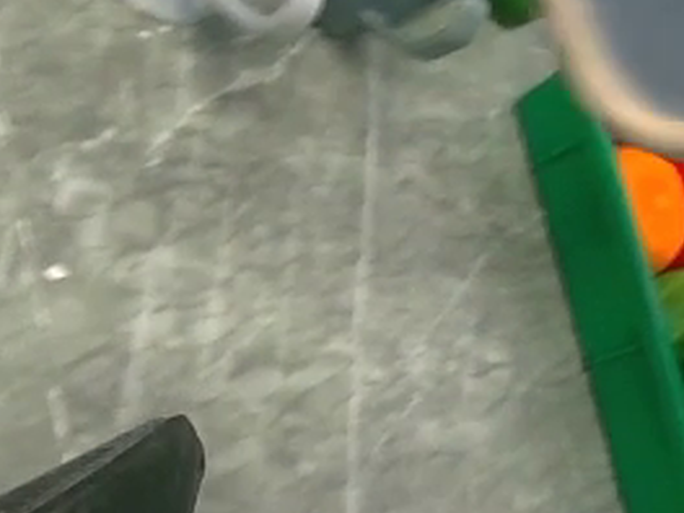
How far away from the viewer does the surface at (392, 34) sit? Depth: 49.3 cm.
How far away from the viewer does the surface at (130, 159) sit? Depth: 42.5 cm.
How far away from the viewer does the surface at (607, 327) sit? Depth: 56.4 cm.
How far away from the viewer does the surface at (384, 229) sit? Depth: 50.8 cm.
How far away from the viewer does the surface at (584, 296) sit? Depth: 57.9 cm.
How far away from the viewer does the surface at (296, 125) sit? Depth: 49.4 cm.
